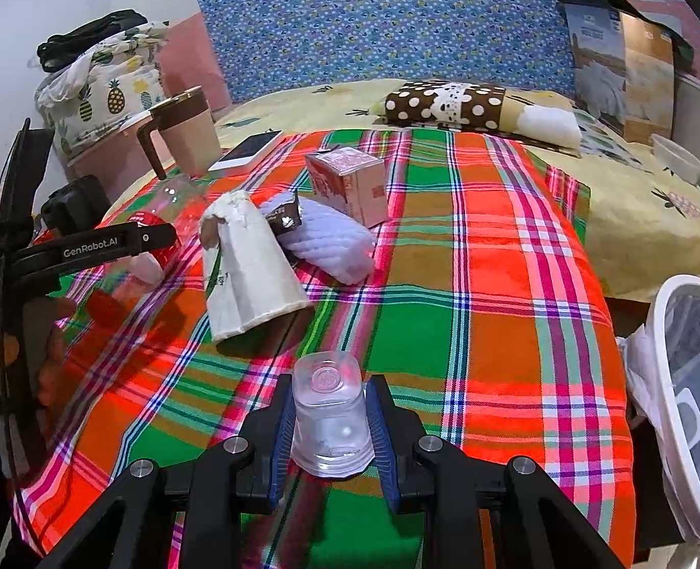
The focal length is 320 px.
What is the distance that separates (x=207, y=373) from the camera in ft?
0.535

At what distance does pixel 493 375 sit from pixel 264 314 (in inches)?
4.71

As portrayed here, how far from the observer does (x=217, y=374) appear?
0.162 metres

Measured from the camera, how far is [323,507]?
104 millimetres

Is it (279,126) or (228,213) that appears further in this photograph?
(279,126)

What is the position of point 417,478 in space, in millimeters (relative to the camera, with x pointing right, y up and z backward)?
(18, -48, -67)

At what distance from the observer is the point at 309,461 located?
0.377ft

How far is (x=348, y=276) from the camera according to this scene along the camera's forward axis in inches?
7.44

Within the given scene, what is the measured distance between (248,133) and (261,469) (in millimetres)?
965

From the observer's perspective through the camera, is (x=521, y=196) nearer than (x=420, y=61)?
Yes

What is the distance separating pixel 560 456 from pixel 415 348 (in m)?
0.095

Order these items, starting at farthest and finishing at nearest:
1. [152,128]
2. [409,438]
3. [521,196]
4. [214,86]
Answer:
1. [214,86]
2. [152,128]
3. [521,196]
4. [409,438]

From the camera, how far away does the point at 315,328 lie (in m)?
0.177

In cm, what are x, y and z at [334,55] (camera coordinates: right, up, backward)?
(-4.4, 99.8, -110.6)

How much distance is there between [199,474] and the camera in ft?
0.195

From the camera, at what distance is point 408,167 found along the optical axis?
1.006ft

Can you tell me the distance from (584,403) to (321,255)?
17.2cm

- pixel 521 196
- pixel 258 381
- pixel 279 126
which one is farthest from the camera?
pixel 279 126

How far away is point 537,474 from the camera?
0.195 ft

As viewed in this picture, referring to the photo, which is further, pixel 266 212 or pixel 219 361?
pixel 266 212

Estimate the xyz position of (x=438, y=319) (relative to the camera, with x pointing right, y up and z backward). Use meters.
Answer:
(0.049, -0.019, -0.170)

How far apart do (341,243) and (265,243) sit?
0.044 meters

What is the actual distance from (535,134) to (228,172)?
615 millimetres
